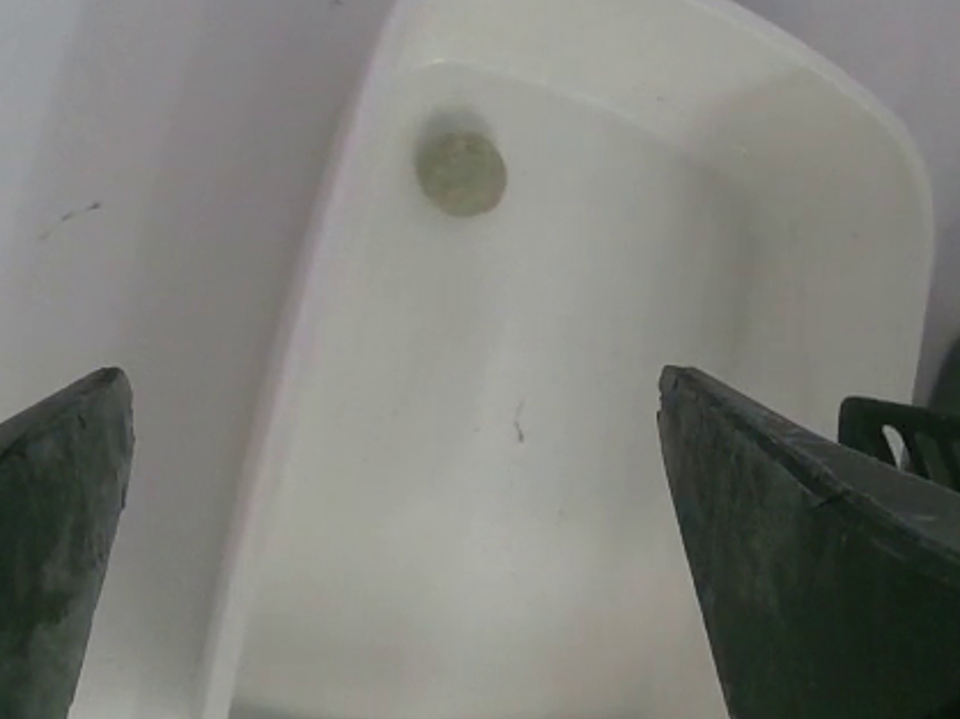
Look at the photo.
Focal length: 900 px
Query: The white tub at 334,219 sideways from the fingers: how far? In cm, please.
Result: Approximately 2 centimetres left.
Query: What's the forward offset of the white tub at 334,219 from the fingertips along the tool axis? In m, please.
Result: About 0.11 metres, forward only.
